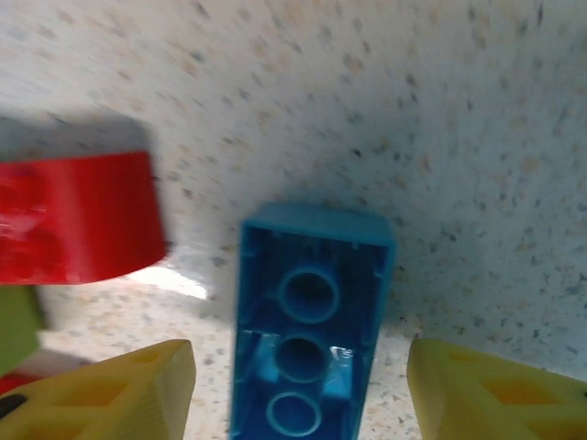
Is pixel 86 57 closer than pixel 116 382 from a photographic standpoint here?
No

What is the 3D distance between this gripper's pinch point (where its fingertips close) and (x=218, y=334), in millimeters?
30

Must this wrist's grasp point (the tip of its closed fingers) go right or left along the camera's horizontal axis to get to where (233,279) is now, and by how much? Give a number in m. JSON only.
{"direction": "left", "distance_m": 0.019}

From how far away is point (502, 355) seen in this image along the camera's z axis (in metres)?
0.098

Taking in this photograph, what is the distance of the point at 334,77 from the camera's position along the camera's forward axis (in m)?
0.086

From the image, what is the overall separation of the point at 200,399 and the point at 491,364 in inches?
3.53

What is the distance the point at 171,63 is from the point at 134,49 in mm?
11

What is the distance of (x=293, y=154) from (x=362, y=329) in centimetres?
4.6

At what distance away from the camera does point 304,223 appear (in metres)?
0.077

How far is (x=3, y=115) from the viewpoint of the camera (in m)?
0.103

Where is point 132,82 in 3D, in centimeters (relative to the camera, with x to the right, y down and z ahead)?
(-4.3, -3.7, 9.4)

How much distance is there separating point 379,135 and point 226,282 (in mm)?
59

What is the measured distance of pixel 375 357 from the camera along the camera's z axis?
0.340 ft

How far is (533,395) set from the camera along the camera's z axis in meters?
0.067

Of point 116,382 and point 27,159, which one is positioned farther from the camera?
point 27,159

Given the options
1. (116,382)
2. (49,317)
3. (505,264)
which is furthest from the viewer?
(49,317)

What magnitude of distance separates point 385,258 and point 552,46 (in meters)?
0.059

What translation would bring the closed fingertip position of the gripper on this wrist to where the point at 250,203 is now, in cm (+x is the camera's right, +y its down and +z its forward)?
(-1.3, -4.0, 0.5)

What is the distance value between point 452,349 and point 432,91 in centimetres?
6.0

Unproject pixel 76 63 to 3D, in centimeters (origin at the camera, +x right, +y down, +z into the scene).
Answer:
(-5.9, -4.3, 9.5)

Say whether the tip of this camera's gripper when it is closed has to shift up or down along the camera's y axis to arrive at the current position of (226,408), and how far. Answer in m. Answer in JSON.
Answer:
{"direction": "down", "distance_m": 0.026}

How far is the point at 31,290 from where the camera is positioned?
0.115 meters

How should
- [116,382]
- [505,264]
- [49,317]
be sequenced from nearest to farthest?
[116,382]
[505,264]
[49,317]

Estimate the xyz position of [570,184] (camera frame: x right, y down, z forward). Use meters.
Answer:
(0.065, -0.009, 0.084)

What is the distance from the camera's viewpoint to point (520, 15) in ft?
0.251

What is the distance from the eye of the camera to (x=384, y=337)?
102 millimetres

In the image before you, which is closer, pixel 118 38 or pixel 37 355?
pixel 118 38
